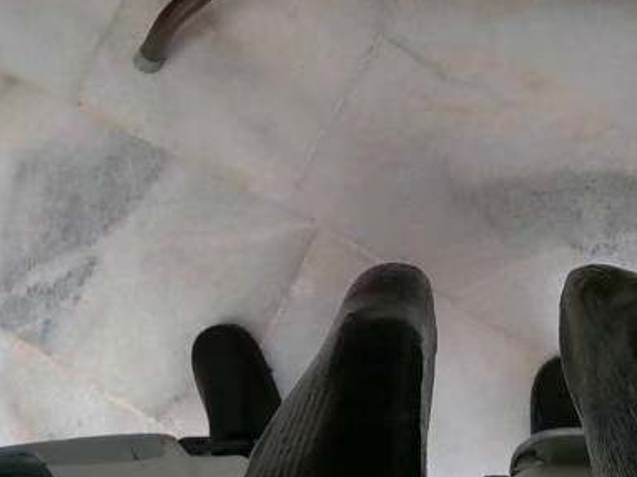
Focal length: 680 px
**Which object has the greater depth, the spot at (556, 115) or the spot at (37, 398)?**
spot at (37, 398)

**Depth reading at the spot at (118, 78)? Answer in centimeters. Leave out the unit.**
74.9

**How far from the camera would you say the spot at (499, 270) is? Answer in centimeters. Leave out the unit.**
61.1

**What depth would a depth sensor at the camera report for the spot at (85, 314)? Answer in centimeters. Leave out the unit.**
73.8

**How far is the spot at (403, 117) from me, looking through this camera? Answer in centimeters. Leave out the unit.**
65.0

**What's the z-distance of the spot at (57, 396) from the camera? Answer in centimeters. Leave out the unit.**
74.0

